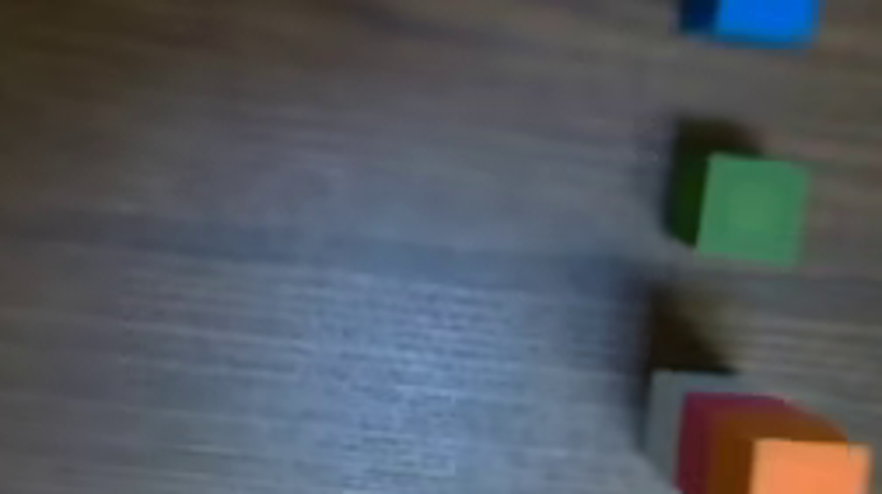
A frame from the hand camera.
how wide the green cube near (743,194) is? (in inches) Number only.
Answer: 1.3
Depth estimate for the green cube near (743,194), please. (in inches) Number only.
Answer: 11.5
